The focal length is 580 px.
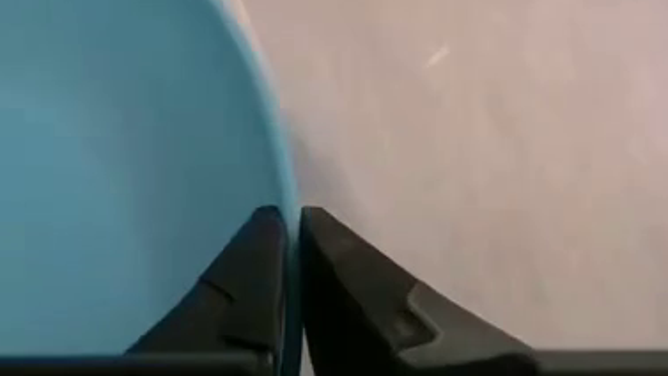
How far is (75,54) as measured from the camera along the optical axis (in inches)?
6.22

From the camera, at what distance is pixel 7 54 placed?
0.531ft

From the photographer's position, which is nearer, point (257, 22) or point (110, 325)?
point (110, 325)

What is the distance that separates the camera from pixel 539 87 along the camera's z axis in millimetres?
167

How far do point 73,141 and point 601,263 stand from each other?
139 millimetres

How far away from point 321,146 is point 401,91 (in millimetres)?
29

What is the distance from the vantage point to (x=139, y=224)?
0.145m

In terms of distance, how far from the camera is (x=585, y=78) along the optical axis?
0.166 meters

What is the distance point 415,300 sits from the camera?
0.073 meters

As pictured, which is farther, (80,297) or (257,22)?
(257,22)

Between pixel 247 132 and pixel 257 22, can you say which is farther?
pixel 257 22

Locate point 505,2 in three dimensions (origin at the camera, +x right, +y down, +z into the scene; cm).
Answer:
(5.1, -5.6, 18.0)

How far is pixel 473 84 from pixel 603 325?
70mm

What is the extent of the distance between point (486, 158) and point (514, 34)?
0.135ft

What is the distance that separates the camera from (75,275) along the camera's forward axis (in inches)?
5.66

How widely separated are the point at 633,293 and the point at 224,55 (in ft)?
0.362

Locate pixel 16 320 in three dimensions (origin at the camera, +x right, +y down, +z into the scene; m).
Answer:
(-0.082, 0.035, 0.142)

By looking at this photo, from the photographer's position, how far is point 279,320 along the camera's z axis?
0.069 m

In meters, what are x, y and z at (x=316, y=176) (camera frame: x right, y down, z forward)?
(-0.006, -0.004, 0.170)

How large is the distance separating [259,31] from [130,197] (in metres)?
0.080

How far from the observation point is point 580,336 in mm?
142
